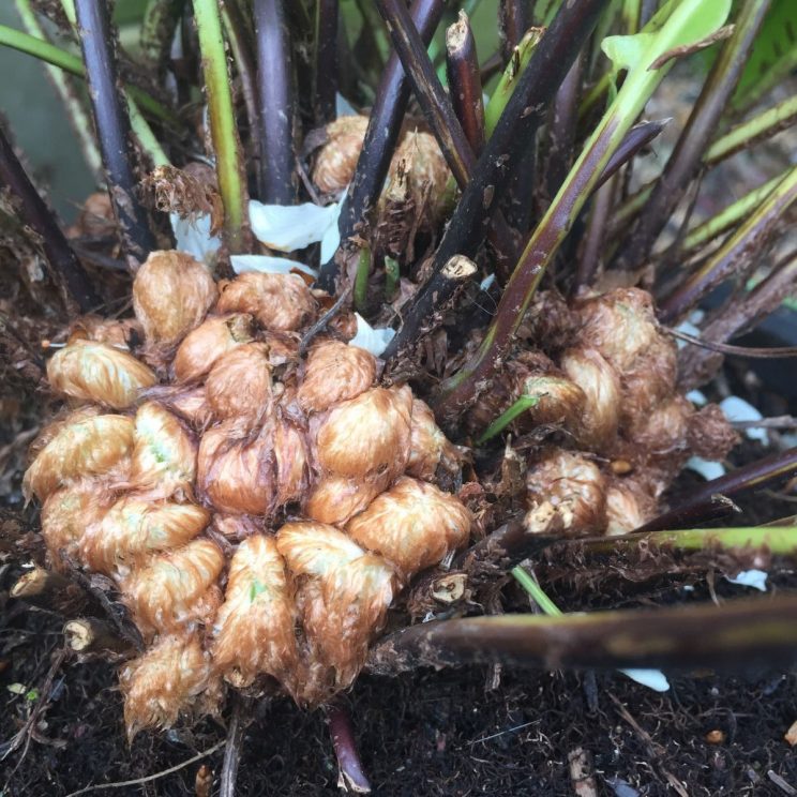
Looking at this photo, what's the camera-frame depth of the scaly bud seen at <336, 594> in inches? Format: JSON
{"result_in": 12.3}
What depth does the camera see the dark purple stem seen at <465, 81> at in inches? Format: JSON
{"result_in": 13.0}
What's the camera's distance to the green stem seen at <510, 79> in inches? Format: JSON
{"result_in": 13.0}
